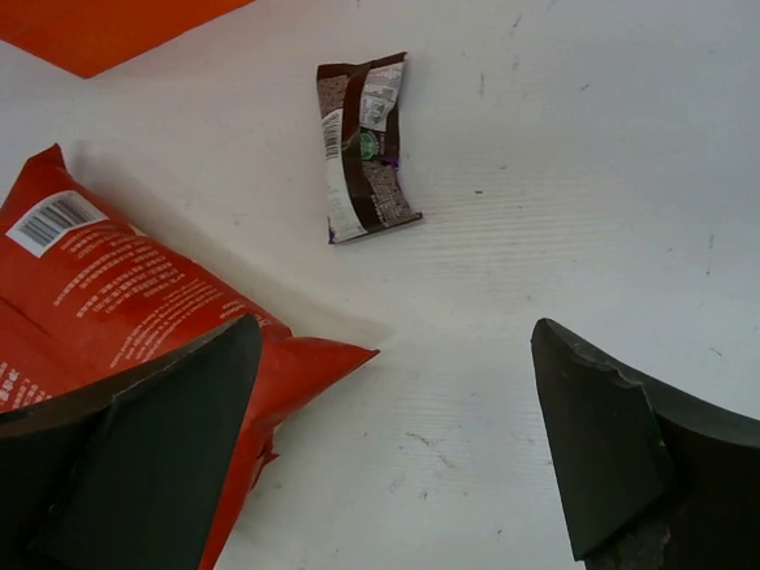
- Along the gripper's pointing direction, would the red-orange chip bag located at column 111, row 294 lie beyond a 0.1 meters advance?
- No
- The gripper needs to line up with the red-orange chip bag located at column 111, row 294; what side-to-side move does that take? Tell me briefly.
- 0.160 meters left, approximately.
